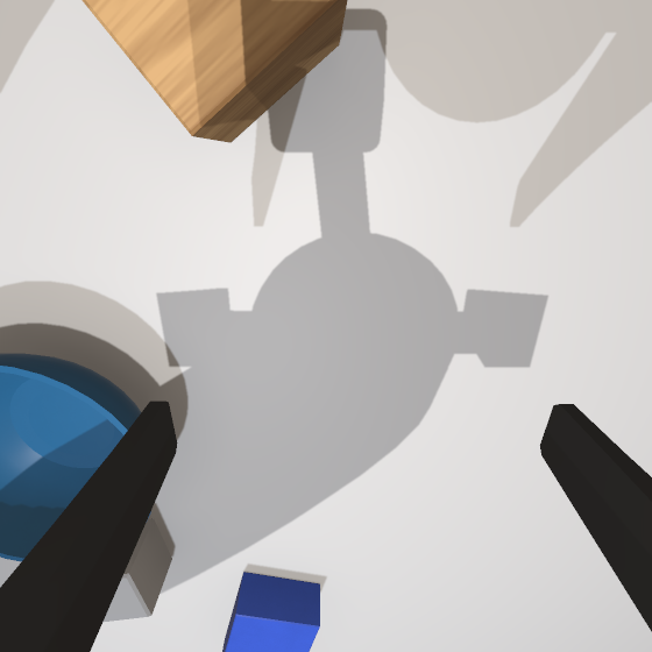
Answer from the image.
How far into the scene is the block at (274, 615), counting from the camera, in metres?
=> 0.236 meters
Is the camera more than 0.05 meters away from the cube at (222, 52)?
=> Yes
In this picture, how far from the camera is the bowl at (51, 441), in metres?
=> 0.206 meters
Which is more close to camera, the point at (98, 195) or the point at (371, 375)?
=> The point at (98, 195)
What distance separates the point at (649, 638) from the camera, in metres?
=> 0.294 meters
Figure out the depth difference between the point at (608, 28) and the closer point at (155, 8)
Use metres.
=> 0.047 meters
